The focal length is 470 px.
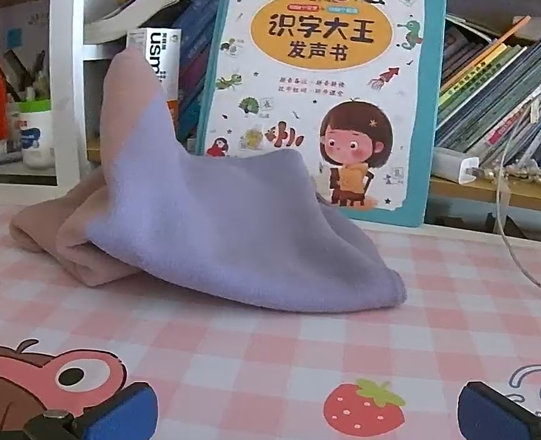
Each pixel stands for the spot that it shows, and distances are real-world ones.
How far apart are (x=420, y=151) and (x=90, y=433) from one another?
1.347ft

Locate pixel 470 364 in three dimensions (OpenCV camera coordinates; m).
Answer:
(0.109, 0.077, 0.230)

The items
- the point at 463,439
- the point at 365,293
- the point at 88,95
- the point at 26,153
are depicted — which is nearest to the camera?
the point at 463,439

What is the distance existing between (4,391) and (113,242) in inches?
4.14

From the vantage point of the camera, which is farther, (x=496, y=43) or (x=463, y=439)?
(x=496, y=43)

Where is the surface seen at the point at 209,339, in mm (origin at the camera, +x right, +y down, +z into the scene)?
(-34, 65, 252)

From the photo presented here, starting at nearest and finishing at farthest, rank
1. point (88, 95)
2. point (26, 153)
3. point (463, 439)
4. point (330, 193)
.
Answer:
1. point (463, 439)
2. point (330, 193)
3. point (88, 95)
4. point (26, 153)

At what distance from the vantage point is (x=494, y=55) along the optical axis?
46.1 cm

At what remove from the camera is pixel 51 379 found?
21.1 centimetres

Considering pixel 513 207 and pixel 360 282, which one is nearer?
pixel 360 282

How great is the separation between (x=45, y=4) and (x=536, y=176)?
89.9 cm

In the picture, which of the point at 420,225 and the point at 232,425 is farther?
the point at 420,225

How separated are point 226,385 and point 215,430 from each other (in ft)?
0.103

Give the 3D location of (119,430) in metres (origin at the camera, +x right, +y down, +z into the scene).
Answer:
(-0.035, 0.046, 0.094)

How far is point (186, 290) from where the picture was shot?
0.303 m

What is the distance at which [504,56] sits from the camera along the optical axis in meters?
0.460

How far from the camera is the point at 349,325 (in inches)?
10.56

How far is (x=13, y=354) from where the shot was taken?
226 mm

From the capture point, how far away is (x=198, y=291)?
27.2cm

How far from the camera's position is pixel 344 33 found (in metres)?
0.450

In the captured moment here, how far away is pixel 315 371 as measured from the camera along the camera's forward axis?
0.745ft

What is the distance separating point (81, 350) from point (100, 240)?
6.4cm

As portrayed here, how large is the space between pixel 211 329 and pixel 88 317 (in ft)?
0.259
